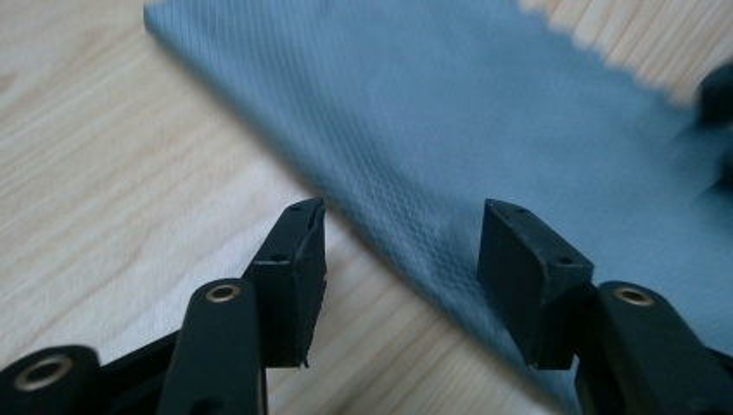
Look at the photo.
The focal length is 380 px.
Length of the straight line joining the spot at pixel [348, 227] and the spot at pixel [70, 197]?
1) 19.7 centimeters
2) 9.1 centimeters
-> 2
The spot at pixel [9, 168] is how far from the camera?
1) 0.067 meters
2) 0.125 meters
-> 2
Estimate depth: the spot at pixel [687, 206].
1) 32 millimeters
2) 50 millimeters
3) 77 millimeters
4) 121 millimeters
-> 4
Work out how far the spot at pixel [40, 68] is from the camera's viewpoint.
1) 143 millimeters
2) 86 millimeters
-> 1
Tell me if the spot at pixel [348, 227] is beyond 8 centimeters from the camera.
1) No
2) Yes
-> 2
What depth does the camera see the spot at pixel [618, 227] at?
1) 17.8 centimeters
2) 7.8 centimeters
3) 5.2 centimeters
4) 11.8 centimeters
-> 4
